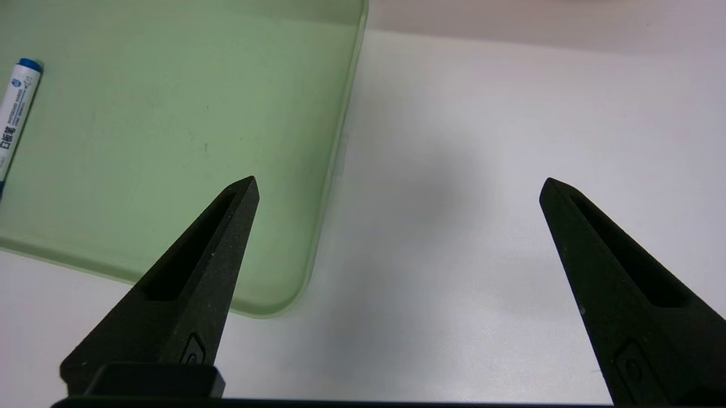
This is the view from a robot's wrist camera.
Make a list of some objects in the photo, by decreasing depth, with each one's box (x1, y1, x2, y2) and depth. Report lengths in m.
- white marker pen: [0, 58, 42, 192]; 0.310 m
- green tray: [0, 0, 367, 317]; 0.304 m

